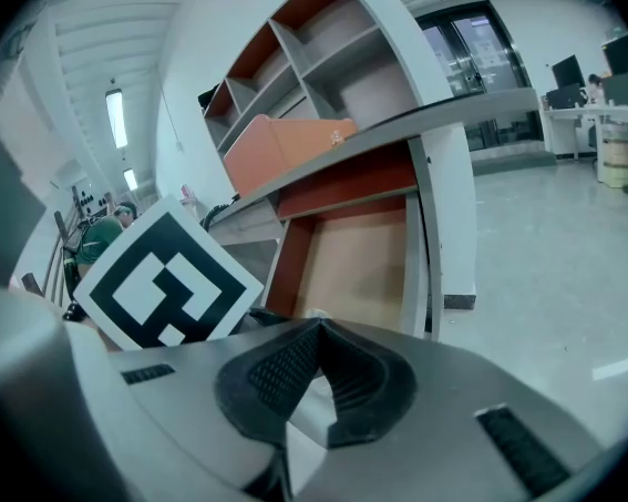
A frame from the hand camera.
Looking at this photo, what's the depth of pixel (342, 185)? 18.1cm
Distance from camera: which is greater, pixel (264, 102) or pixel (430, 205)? pixel (264, 102)
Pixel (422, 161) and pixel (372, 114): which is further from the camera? pixel (372, 114)
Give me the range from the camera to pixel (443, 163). 36.6cm
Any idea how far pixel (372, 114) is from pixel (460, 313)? 86.0cm
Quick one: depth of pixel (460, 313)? 56.8cm
